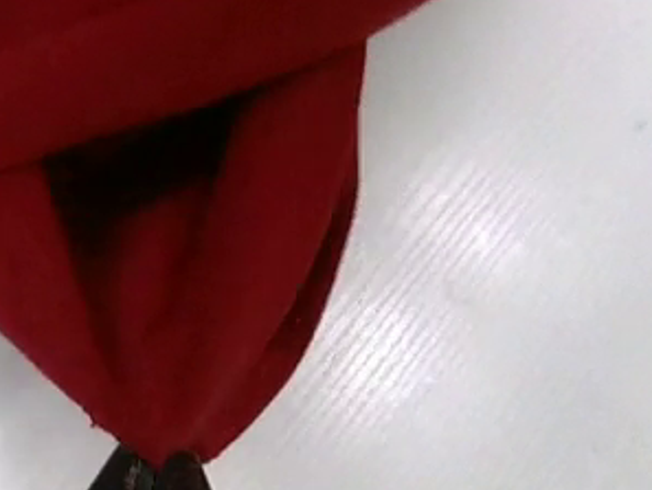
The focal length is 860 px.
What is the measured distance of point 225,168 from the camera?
0.194 metres

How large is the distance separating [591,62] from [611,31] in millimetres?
11

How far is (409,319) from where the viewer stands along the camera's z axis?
0.245 metres

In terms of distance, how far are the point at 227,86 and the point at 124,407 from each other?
8.1cm

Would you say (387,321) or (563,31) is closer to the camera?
(387,321)

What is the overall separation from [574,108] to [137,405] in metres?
0.169

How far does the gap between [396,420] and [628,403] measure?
2.94 inches

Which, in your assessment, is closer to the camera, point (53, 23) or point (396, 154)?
point (53, 23)

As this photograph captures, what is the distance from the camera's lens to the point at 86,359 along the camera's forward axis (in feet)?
0.498

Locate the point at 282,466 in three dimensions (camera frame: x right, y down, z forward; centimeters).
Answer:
(-1.2, 6.1, 23.1)

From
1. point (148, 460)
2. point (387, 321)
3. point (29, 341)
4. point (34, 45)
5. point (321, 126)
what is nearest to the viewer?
point (148, 460)

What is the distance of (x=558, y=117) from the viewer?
264 mm

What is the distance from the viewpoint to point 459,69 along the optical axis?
0.834 ft

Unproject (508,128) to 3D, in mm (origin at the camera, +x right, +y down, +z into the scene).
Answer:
(50, -32, 258)

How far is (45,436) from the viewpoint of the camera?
0.209 m

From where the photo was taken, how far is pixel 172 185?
0.195 meters

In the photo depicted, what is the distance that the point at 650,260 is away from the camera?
272 millimetres

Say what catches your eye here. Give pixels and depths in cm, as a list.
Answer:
- pinched cloth [150, 297]: 17.3 cm
